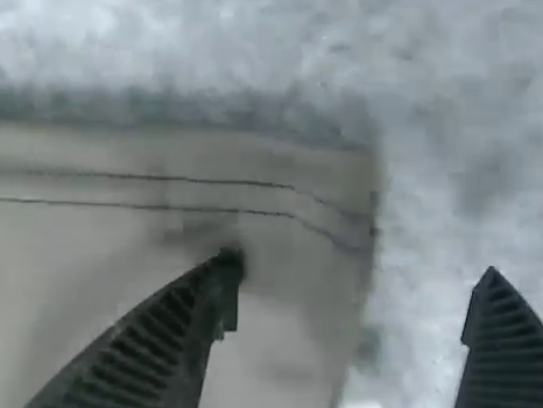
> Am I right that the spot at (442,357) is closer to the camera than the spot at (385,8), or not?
No.
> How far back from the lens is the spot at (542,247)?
13.3 cm.
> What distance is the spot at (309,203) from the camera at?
13.4 cm.
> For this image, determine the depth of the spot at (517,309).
11.0 cm.
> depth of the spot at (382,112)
12.5 cm.
